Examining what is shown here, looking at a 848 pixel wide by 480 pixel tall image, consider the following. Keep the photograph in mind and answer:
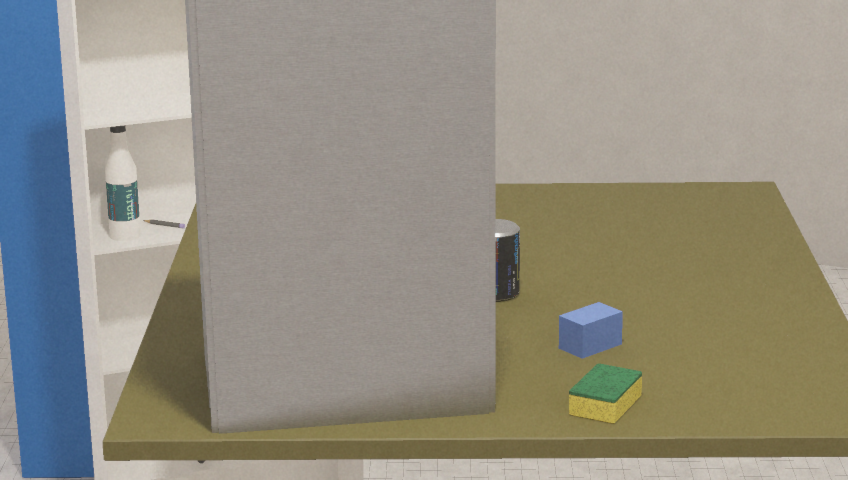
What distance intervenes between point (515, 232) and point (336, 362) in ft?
1.652

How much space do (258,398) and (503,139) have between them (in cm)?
356.9

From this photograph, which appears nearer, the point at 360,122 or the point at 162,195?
the point at 360,122

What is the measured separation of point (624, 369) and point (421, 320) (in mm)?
298

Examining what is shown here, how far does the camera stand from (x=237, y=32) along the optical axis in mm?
2252

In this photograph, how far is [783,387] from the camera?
2539 mm

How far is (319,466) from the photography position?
4102 mm

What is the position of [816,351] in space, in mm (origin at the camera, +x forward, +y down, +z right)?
(2653, 157, 554)

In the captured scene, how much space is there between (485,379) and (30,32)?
1.902m

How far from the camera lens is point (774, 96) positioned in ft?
18.081

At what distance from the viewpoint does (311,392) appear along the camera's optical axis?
242.4cm

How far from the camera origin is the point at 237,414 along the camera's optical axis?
2.419 m

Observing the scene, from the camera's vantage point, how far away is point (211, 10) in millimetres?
2238

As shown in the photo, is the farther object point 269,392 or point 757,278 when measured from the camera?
point 757,278

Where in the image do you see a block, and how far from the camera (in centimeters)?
[590, 330], 263.4 centimeters

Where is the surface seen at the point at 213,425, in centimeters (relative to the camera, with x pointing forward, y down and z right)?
(242.3, 23.9, -27.1)

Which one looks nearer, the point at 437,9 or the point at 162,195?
the point at 437,9

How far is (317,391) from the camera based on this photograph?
242.5 cm
